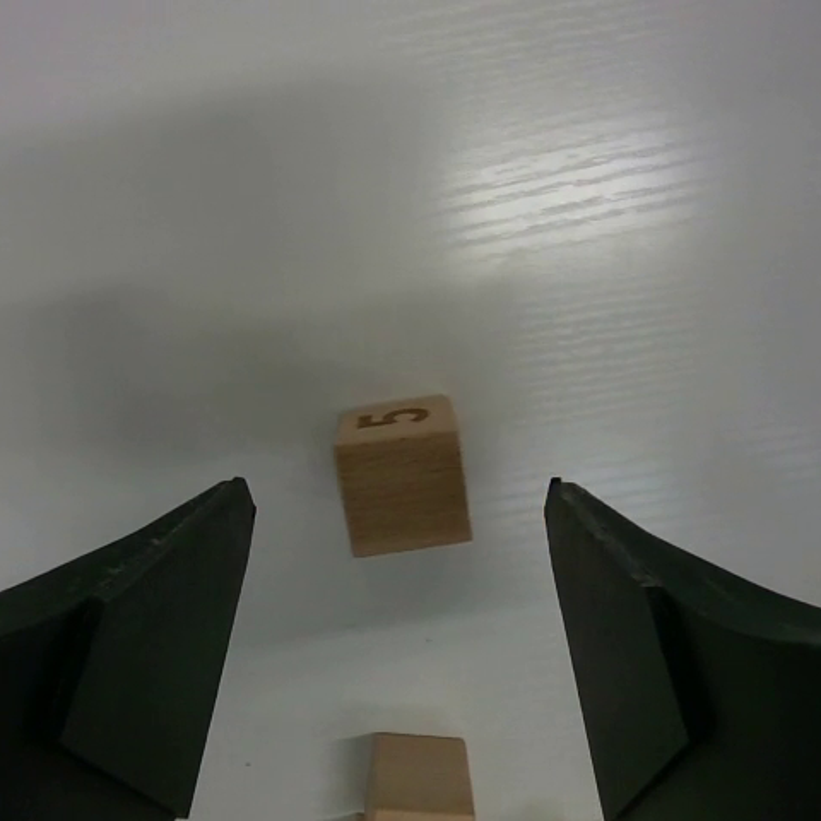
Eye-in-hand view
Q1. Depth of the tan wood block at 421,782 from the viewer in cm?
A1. Approx. 19.7 cm

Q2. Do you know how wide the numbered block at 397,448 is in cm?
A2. Approx. 2.9 cm

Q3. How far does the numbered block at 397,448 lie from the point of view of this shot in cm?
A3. Approx. 15.5 cm

